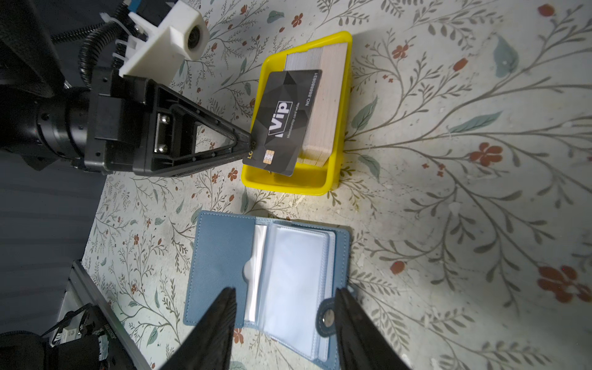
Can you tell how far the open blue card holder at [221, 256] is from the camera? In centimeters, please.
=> 19.9cm.
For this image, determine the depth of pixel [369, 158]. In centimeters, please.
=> 18.0cm.
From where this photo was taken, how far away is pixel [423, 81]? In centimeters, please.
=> 16.8cm.
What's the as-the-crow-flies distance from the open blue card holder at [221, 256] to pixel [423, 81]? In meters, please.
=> 0.226m.
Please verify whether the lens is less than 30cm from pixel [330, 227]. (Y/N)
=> Y.
